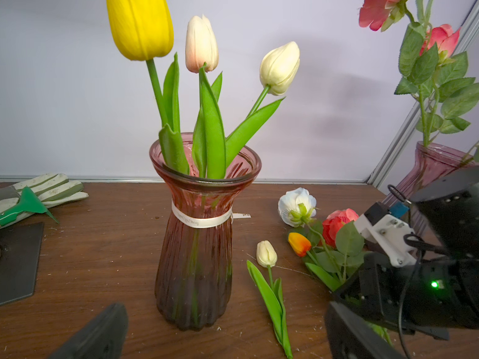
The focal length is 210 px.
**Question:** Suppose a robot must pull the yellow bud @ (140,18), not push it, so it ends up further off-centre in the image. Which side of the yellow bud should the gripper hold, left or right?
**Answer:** left

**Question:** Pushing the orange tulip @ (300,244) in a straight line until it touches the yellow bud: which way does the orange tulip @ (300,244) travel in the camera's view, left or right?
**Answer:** left

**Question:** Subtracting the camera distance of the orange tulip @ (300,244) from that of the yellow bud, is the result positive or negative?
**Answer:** negative

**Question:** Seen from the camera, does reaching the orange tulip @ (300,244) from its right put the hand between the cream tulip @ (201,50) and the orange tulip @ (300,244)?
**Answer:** no

